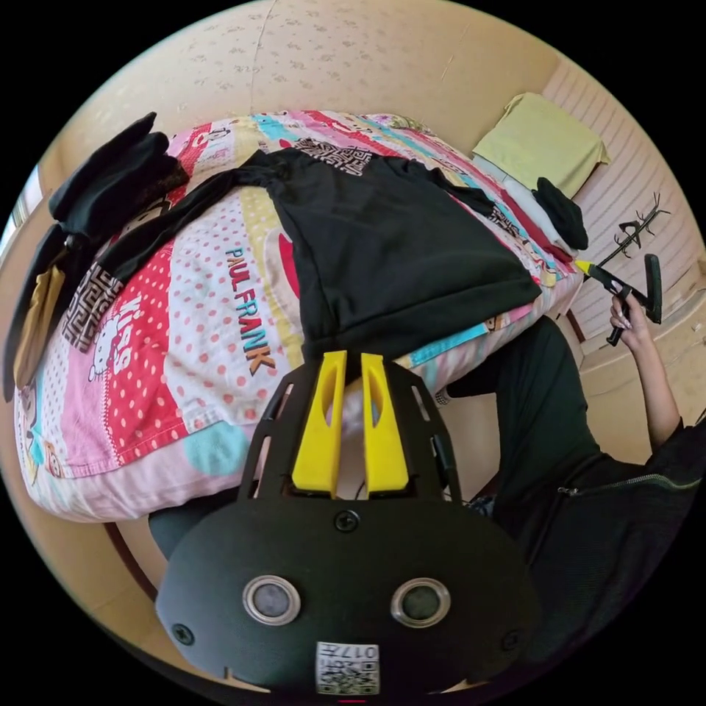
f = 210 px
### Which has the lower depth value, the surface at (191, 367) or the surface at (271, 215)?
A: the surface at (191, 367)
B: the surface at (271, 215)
A

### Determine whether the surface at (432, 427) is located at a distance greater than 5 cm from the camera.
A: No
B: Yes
B

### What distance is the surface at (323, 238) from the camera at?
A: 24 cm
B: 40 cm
A

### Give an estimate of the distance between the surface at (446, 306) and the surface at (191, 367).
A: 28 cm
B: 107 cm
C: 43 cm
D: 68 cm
A

